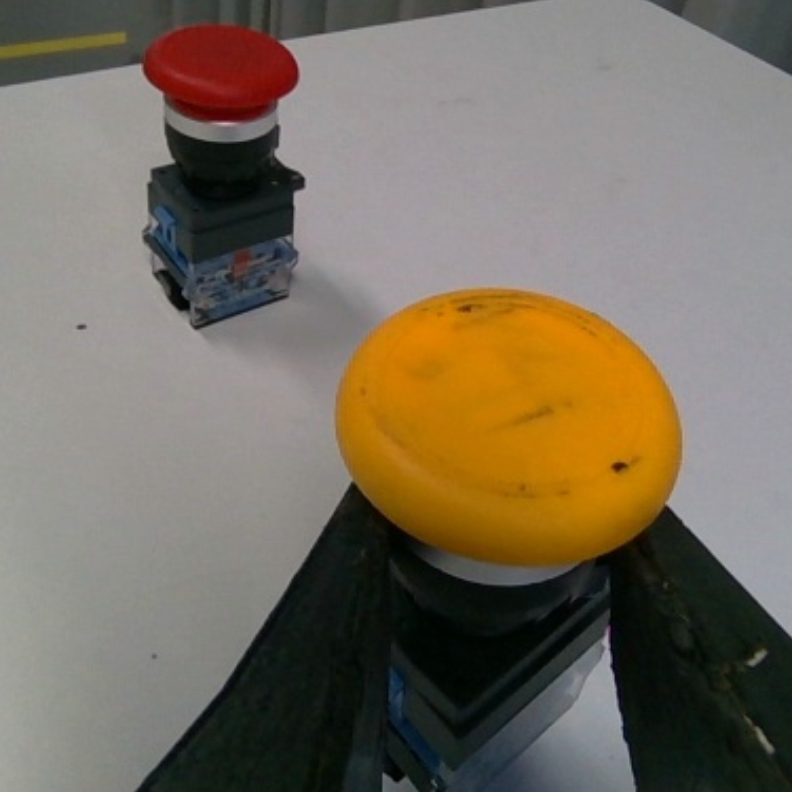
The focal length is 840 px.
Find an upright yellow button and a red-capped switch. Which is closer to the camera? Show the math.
Upright yellow button: pixel (510, 423), depth ≈ 8.4 cm
Red-capped switch: pixel (218, 167), depth ≈ 22.4 cm
Depths: 8.4 < 22.4
Closer to the camera: upright yellow button
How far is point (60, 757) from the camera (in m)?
0.159
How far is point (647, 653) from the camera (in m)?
0.072
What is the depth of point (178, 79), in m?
0.206
